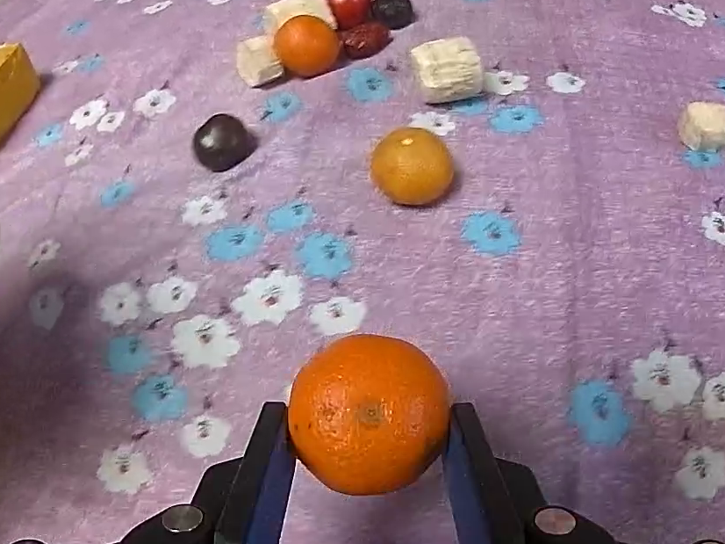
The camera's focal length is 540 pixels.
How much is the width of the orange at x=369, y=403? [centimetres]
~3.3 centimetres
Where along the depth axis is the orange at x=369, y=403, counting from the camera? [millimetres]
~103 millimetres
